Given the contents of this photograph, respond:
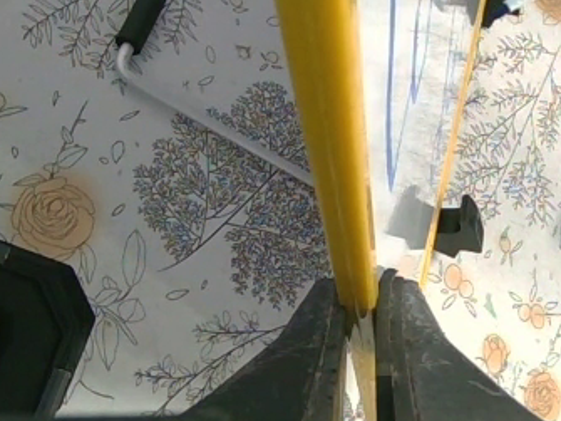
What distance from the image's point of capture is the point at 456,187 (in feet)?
1.170

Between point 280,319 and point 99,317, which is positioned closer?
point 99,317

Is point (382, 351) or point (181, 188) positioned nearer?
point (382, 351)

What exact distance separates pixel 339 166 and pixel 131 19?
224 millimetres

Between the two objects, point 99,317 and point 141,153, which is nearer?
point 99,317

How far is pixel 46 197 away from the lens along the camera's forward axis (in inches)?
10.24

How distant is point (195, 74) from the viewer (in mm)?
298

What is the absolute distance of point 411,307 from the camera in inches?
4.62

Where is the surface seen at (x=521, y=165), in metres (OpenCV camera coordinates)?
(0.134, -0.025, 0.385)

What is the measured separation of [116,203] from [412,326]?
0.182 meters

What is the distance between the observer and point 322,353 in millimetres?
99

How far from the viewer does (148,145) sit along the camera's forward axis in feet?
0.926

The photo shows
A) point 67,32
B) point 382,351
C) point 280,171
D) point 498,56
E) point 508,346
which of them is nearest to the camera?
point 382,351

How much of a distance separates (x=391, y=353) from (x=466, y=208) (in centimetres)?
22.5

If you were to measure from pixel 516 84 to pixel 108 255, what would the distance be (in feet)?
0.824

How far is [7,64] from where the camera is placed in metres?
0.264

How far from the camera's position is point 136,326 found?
0.265 meters

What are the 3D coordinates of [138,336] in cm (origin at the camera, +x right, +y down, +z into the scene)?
(-4.9, 4.4, 26.4)

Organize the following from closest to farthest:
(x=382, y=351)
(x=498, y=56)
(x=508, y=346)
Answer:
(x=382, y=351)
(x=508, y=346)
(x=498, y=56)

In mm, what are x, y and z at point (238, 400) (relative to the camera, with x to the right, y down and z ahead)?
(-4, 22, 84)

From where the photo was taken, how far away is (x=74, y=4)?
281mm

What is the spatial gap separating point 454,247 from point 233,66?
0.124 metres

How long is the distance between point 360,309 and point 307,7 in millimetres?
69
